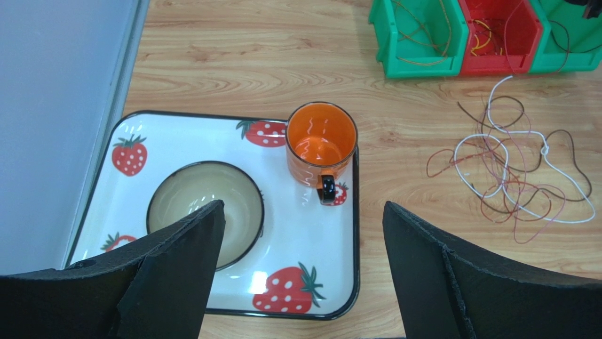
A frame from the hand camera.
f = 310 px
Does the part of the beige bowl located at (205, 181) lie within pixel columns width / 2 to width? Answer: No
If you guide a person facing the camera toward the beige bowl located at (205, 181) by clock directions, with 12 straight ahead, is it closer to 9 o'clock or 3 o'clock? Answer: 3 o'clock
